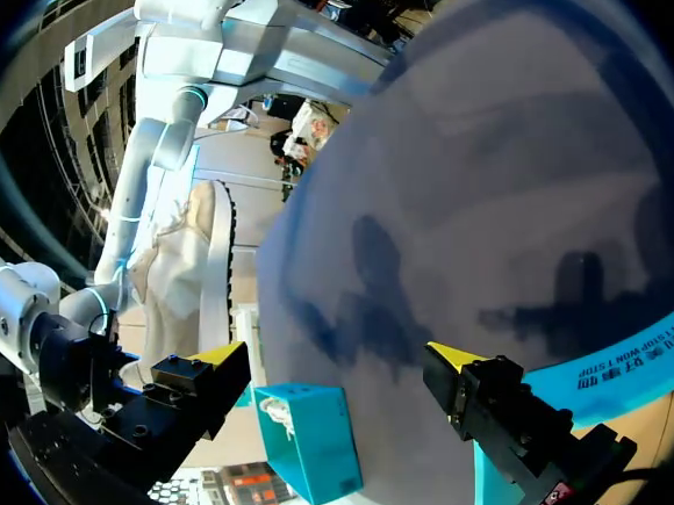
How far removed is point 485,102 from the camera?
0.26m

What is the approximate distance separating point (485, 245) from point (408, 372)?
0.24m

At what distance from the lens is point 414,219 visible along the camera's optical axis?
1.262ft

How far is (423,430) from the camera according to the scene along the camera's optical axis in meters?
0.31

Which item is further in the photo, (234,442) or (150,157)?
(234,442)

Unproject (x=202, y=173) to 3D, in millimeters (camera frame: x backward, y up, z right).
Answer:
(-2342, 881, -1490)

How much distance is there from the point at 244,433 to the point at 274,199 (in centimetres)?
264.4

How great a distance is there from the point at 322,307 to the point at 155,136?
0.63m

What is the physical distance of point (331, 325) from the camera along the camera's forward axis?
0.57m

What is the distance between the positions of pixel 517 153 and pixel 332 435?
2.045 feet

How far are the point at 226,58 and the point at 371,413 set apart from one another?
3.037 feet

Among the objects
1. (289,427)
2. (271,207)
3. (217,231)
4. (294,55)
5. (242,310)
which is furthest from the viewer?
(271,207)

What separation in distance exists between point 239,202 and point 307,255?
2.11m

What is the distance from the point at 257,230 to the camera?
2.52 metres

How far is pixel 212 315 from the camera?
20.1 cm

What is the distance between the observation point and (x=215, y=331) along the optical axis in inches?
7.72

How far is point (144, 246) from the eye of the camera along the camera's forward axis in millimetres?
198

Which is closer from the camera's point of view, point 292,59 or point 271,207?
point 292,59

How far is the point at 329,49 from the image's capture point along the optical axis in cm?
62.3

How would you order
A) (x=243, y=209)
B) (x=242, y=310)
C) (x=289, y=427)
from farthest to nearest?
1. (x=243, y=209)
2. (x=242, y=310)
3. (x=289, y=427)

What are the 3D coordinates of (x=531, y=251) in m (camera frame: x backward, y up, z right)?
(-0.220, 0.002, 0.226)

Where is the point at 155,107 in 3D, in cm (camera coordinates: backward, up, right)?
(-55.1, 49.6, -61.8)

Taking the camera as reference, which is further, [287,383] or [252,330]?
[252,330]
